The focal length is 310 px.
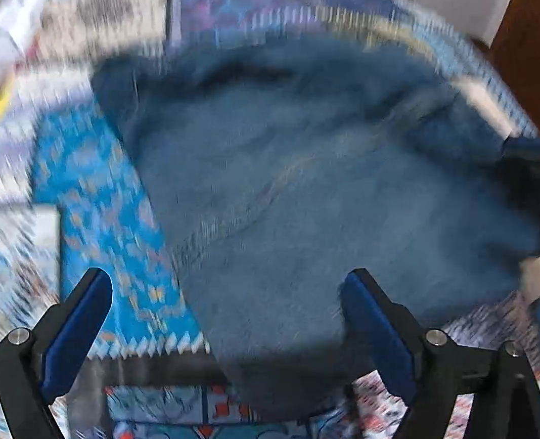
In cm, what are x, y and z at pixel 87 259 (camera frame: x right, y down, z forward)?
(-16.0, 3.9, 24.0)

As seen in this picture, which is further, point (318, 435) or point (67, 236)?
point (67, 236)

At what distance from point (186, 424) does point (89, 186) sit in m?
0.22

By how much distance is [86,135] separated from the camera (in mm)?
259

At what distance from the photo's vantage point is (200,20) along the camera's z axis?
381 mm

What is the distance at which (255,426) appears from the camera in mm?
171

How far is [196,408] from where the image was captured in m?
0.18

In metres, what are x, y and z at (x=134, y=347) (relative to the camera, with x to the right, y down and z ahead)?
(-0.099, 0.101, 0.207)

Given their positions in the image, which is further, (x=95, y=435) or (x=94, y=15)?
(x=94, y=15)

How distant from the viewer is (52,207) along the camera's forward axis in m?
0.24

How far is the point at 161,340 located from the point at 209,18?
0.42 meters

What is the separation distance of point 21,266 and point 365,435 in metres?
0.29

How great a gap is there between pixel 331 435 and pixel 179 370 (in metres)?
0.11

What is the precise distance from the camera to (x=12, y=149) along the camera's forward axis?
231 millimetres

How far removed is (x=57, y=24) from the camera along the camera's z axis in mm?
334

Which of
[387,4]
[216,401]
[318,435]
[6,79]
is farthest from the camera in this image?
[387,4]

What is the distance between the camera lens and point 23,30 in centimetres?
34.4
